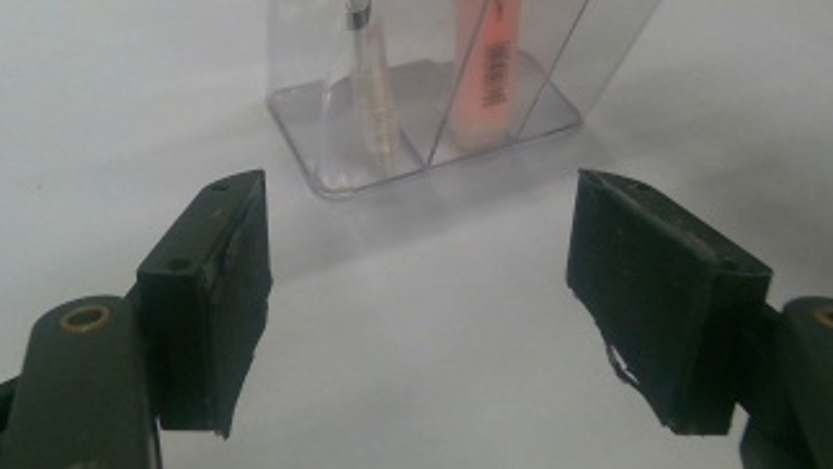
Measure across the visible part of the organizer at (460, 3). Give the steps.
Physical span ≈ 13.1 cm
Edges: (269, 45), (630, 45)
Span in pixels = 630 − 269 = 361 px
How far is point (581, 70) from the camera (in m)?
0.205
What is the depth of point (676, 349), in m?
0.076
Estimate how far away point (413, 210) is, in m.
0.201
